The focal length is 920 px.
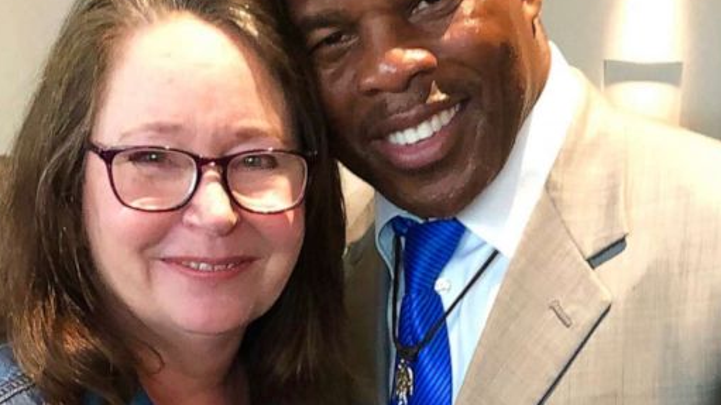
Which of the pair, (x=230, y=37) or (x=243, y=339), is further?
(x=243, y=339)

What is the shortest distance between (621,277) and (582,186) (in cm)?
12

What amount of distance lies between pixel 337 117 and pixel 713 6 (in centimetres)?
356

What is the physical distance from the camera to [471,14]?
1.06m

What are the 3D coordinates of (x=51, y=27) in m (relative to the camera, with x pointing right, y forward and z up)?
(-1.76, 5.34, 1.00)

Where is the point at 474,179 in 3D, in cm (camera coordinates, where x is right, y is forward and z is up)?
(14, 109, 3)

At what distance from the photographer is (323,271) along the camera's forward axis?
125 cm

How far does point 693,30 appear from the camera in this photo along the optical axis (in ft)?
13.9

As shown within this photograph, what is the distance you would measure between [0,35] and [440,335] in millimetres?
5042

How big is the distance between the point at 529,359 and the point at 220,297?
34 cm

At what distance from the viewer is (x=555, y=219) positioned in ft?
3.45

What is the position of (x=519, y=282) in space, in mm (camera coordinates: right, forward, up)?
(182, 1040, -91)

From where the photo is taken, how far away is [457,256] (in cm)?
114

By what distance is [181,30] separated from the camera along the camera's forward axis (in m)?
0.98

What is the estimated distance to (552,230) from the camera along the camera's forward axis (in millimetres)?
1047

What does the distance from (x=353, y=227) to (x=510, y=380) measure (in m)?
0.50

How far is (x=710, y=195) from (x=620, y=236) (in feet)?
0.35

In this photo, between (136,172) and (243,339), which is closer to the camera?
(136,172)

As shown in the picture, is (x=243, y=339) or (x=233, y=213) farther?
(x=243, y=339)

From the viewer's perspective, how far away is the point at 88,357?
1.00m

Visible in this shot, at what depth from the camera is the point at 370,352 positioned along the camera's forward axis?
4.18ft
